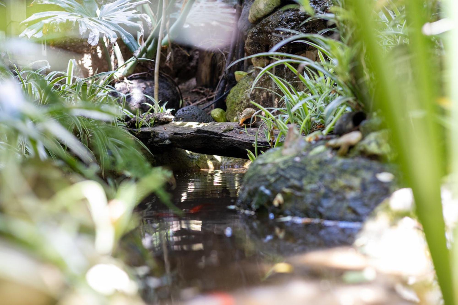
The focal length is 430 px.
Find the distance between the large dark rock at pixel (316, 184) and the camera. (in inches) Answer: Around 49.4 inches
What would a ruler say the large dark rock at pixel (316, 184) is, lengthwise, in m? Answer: Around 0.450 metres
